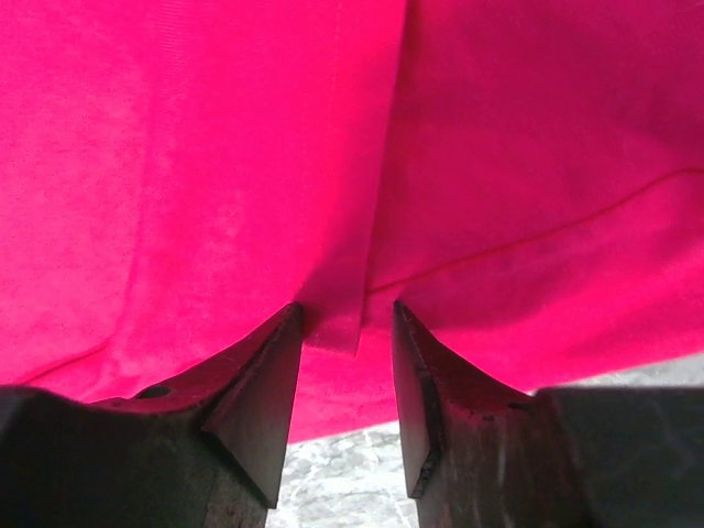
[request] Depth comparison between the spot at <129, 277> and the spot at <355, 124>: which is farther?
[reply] the spot at <129, 277>
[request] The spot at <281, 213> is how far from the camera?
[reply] 13.3 cm
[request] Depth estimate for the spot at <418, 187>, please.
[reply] 12.2 cm
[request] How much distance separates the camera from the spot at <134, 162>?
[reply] 13.1 cm
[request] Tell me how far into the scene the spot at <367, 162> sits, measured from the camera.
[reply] 11.9 cm
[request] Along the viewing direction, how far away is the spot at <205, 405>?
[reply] 6.6 cm
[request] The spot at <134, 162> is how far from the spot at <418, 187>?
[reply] 8.6 cm
